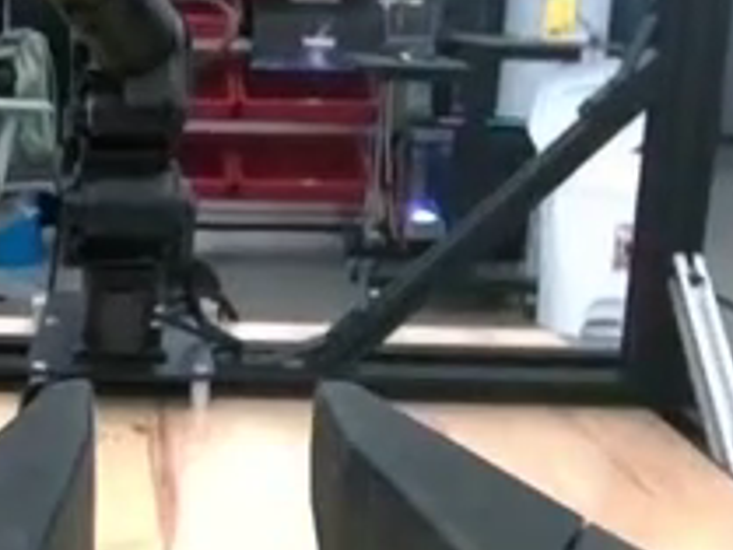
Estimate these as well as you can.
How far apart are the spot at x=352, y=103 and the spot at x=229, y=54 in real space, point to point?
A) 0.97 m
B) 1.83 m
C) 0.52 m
C
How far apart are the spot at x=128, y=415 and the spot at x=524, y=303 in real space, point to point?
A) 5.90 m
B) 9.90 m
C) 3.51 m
C
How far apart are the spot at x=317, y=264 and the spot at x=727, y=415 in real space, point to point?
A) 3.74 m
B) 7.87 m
A
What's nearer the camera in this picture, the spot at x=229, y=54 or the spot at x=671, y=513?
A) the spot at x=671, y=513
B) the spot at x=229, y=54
A
